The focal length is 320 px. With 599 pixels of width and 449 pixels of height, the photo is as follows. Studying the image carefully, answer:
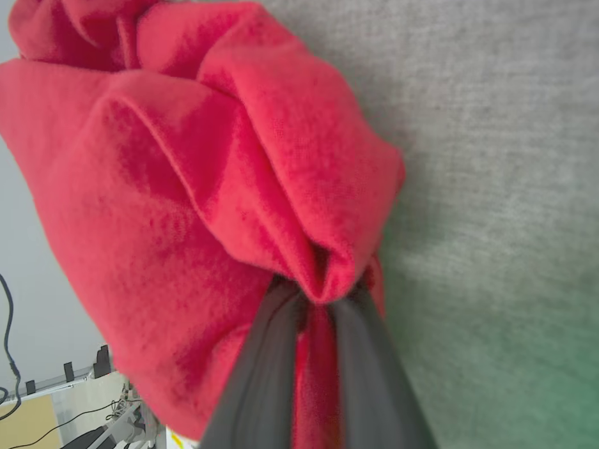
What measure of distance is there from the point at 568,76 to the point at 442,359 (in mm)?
75

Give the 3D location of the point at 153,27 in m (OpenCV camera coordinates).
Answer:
(-0.051, -0.068, 0.108)

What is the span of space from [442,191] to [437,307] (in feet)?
0.106

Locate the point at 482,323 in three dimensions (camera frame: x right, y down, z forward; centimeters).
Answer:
(4.7, 2.5, 7.7)

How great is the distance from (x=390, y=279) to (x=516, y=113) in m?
0.053

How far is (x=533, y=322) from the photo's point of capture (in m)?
0.069

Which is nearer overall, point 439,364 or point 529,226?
point 529,226

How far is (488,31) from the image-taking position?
0.211 ft

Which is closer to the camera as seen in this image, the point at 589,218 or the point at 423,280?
the point at 589,218

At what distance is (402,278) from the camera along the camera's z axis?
0.297 feet

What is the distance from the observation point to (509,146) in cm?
6.6

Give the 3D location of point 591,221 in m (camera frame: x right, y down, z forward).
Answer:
(0.058, 0.000, 0.058)

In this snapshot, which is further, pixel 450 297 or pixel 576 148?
pixel 450 297

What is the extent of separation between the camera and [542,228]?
0.064 metres

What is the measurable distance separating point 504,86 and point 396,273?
0.055m

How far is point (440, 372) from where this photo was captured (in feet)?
0.288

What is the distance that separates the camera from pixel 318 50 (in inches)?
3.75

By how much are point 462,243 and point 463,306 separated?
0.017 metres

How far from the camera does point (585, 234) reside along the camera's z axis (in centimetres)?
6.0

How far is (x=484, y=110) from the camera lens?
67 millimetres

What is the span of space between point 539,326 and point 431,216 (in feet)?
0.115
